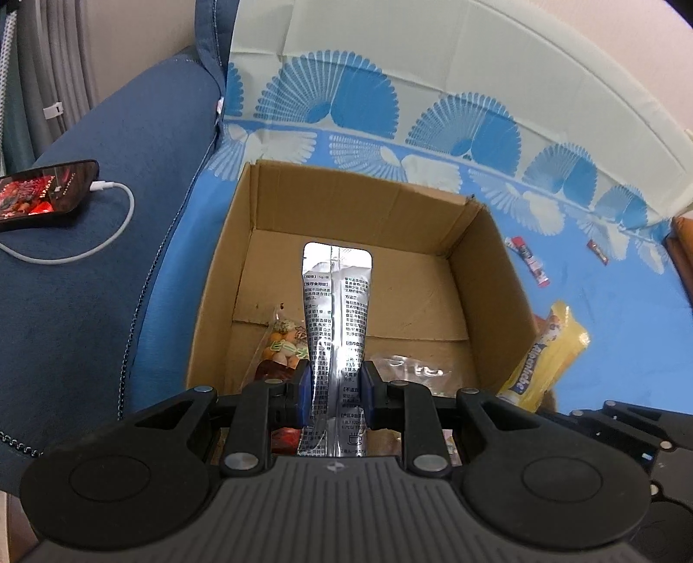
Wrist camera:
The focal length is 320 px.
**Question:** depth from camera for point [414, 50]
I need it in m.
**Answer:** 0.452

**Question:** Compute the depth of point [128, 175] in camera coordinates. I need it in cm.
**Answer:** 26.0

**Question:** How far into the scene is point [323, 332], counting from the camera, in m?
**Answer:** 0.148

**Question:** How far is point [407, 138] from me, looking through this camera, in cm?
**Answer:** 57.8

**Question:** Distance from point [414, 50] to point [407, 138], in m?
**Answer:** 0.184

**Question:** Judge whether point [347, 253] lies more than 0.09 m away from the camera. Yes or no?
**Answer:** Yes.

